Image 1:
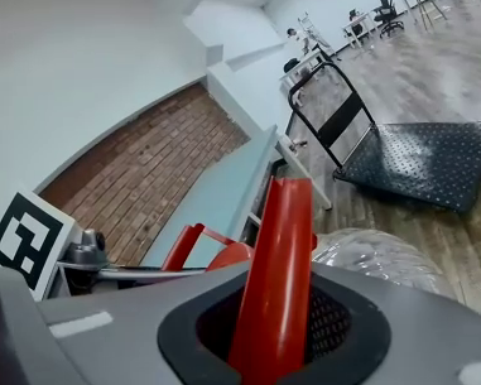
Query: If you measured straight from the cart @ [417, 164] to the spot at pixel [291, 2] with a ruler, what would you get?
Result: 23.3 ft
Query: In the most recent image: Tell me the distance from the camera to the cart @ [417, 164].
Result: 2.4 ft
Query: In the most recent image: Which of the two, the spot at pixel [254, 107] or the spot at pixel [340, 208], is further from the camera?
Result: the spot at pixel [254, 107]
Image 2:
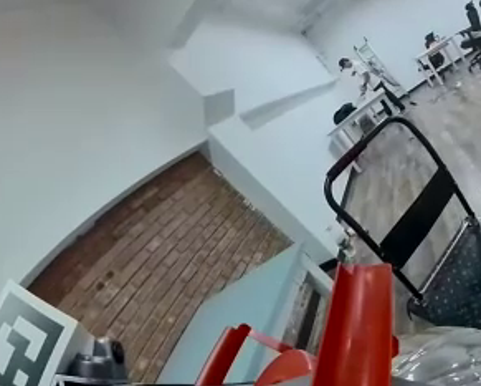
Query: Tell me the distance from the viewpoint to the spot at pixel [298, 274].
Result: 2.3 ft
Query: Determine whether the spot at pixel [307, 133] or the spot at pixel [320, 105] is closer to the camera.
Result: the spot at pixel [307, 133]
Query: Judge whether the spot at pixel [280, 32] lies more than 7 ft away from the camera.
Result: yes
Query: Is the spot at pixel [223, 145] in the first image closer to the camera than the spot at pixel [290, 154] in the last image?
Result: yes
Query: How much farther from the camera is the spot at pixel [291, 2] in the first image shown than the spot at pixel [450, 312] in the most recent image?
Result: 12.1 ft
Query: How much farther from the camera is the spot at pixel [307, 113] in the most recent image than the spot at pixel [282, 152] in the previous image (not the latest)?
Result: 8.4 ft
